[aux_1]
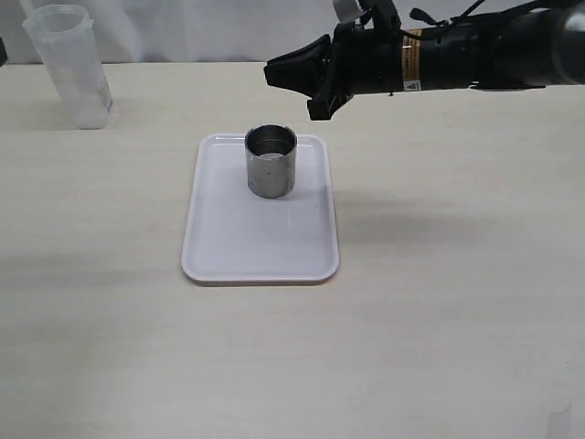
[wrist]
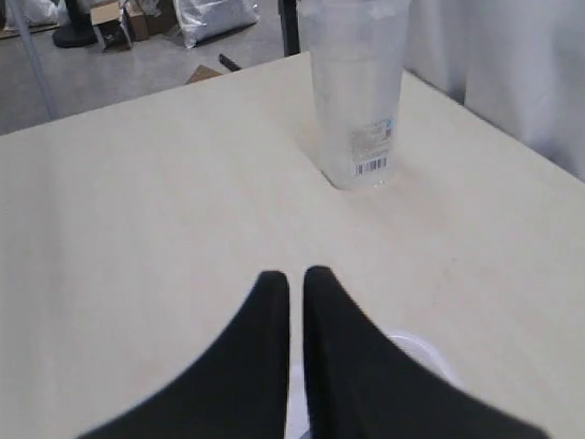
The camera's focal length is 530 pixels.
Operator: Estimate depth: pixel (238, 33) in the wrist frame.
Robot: 310.2 centimeters
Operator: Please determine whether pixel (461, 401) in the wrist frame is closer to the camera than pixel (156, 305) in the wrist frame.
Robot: Yes
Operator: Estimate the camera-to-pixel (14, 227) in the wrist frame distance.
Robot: 49.3 centimeters
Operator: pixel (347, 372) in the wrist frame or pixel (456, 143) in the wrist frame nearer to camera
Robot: Pixel (347, 372) in the wrist frame
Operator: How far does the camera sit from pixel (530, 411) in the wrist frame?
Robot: 32.8 centimeters
